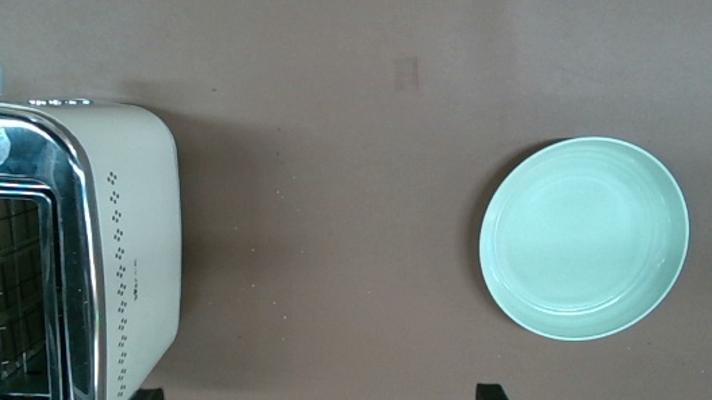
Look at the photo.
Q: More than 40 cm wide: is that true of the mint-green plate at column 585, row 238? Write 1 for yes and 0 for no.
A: 0
